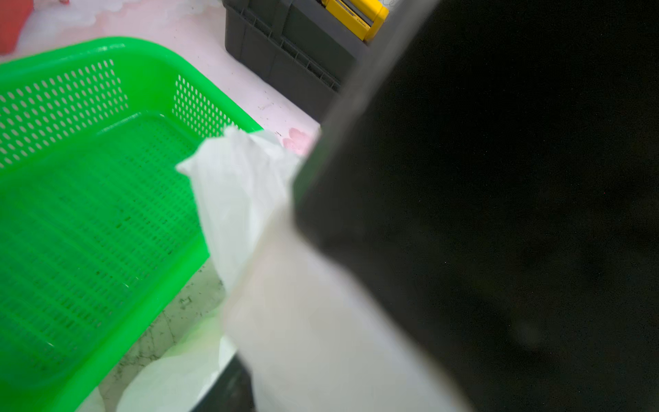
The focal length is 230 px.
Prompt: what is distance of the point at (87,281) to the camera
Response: 0.262 meters

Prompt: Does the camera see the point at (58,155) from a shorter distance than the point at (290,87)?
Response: yes

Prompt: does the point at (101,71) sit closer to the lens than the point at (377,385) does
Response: no

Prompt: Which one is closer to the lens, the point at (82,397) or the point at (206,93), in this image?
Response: the point at (82,397)

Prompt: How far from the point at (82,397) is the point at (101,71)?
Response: 0.330 meters

